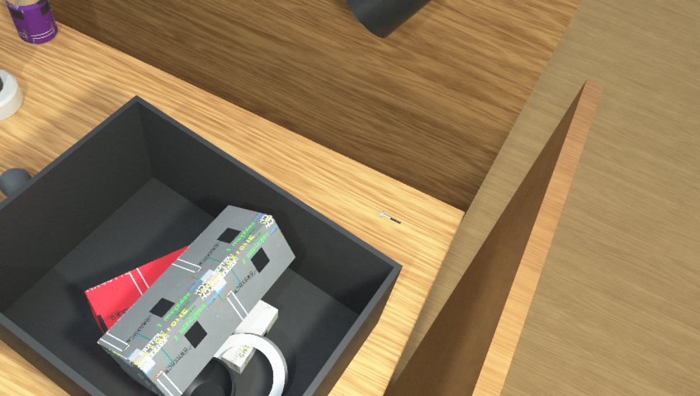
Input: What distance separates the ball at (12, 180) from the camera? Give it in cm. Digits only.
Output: 85.5
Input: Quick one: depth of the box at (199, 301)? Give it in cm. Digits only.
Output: 64.2
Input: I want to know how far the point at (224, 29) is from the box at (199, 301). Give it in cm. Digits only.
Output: 62.9
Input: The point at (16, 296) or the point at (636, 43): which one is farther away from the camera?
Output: point at (636, 43)
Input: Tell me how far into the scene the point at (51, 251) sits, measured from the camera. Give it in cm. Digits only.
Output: 81.2
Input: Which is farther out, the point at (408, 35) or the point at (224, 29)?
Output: point at (224, 29)
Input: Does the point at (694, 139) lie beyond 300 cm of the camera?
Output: no
